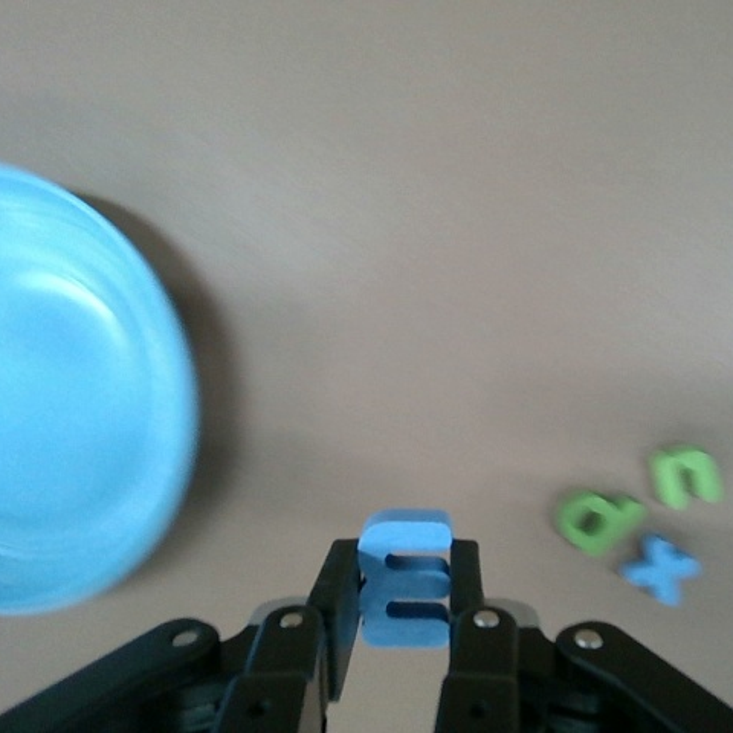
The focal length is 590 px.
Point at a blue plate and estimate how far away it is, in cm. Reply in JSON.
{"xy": [74, 397], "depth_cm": 27.4}
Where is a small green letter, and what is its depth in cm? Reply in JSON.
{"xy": [593, 523], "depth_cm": 26.1}
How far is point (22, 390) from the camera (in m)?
0.276
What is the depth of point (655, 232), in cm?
24.9
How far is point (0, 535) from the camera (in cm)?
28.1
